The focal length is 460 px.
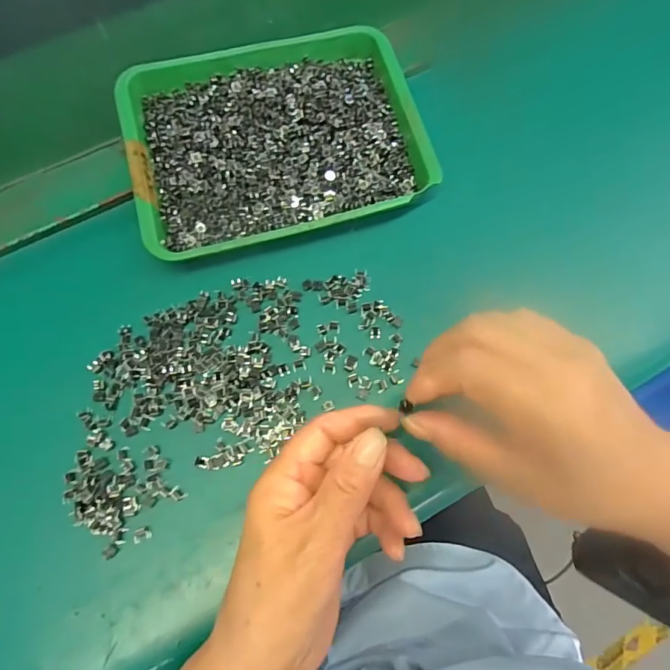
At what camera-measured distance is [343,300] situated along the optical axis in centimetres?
31.9

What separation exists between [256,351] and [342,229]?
10.5cm

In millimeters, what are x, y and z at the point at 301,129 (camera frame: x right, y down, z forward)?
(-25, -155, 346)

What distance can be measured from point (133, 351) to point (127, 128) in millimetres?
167

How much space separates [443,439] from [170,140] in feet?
0.94

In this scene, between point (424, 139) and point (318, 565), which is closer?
point (318, 565)

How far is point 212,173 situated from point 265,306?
4.17 inches

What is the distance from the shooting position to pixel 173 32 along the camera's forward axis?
42.7cm

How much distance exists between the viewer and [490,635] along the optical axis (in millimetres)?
359

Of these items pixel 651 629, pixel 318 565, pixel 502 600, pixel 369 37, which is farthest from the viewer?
pixel 651 629

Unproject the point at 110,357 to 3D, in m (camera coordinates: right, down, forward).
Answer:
(-0.149, 0.015, 0.305)

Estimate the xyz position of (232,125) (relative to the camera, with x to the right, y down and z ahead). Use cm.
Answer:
(-7.7, -15.7, 34.3)

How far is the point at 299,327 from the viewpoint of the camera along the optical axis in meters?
0.31

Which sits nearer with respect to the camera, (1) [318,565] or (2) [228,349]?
(1) [318,565]

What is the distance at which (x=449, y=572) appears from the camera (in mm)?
432

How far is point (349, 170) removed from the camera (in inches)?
13.27

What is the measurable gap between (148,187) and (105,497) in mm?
209

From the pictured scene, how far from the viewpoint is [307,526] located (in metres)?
0.20

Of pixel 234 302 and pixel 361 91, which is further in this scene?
pixel 361 91

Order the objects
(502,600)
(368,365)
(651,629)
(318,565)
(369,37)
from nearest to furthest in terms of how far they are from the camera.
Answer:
(318,565), (368,365), (369,37), (502,600), (651,629)

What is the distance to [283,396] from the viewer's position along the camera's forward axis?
11.62 inches

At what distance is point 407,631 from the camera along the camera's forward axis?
1.279 feet

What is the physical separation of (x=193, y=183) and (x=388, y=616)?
1.265 ft
